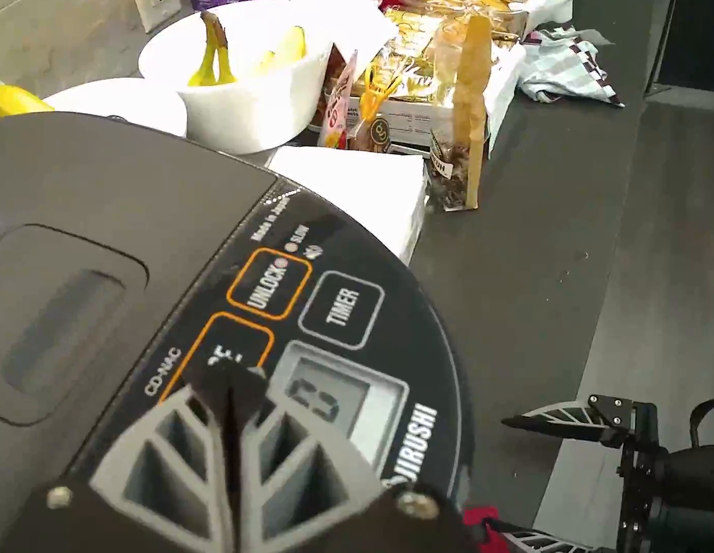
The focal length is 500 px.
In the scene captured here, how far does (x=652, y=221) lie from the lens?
1.871 metres

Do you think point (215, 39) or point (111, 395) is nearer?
point (111, 395)

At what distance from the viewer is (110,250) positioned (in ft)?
0.462

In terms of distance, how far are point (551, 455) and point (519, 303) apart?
16.0 cm

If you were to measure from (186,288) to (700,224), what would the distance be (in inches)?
85.72

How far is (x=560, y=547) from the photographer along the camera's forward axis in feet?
1.163

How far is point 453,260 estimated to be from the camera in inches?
22.94

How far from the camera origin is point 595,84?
29.75 inches

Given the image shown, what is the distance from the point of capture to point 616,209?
628 mm

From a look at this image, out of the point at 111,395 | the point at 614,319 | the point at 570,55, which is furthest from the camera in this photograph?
the point at 614,319

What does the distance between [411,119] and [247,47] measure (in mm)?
224

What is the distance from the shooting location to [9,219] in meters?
0.145

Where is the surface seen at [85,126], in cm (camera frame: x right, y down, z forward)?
(-11.0, -6.3, 18.6)

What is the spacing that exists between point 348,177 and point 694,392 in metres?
1.417

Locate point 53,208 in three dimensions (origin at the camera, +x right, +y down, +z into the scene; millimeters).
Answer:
(-100, -23, 149)

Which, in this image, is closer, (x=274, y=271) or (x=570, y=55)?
(x=274, y=271)

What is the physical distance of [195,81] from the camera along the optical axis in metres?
0.472

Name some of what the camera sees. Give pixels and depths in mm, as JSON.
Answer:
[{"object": "orange-outlined dispense button", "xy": [230, 345], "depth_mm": 127}]
